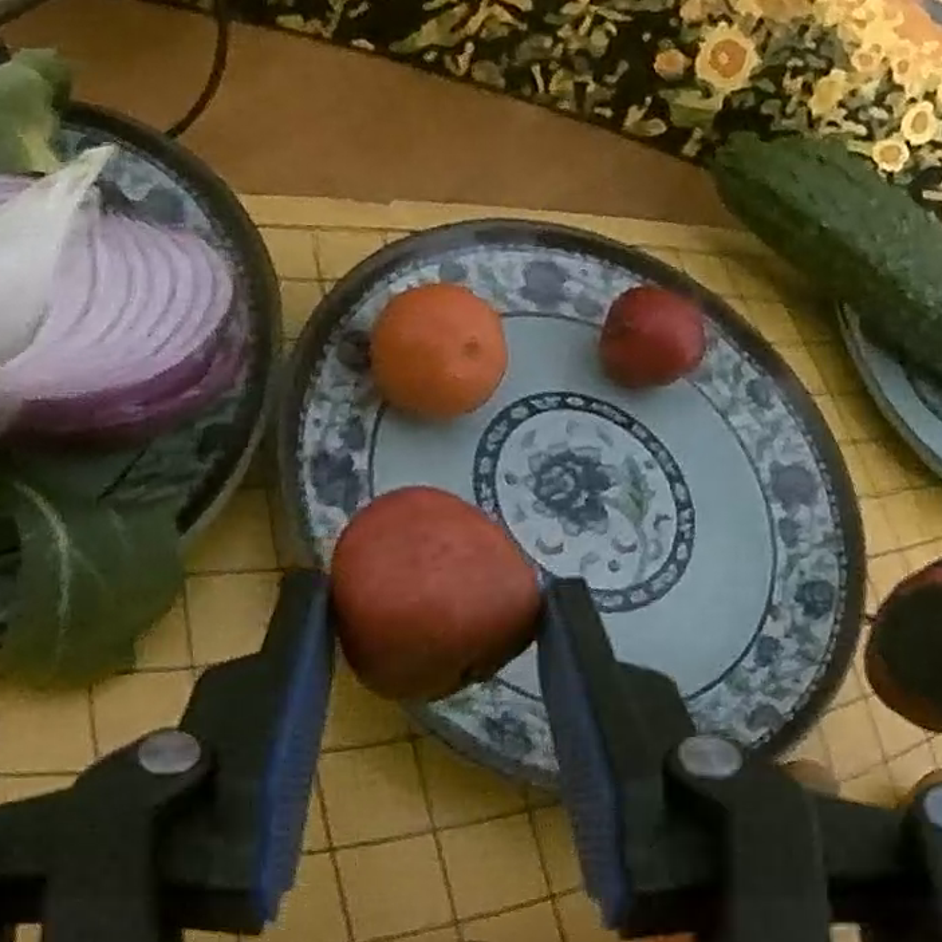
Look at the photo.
Input: If y increases upward from the bottom of the image, is the y of the red fruit @ (433, 592) minus the y of the purple onion positive or negative?
Output: Negative.
Input: Counting pixel columns from the left edge, does the red fruit @ (433, 592) sit in a higher-numbered column than the purple onion?
Output: Yes.
Input: In which direction, leftward or rightward from the camera, would a sideways sweep of the purple onion bring it into contact with the red fruit @ (433, 592)?
Output: Rightward.
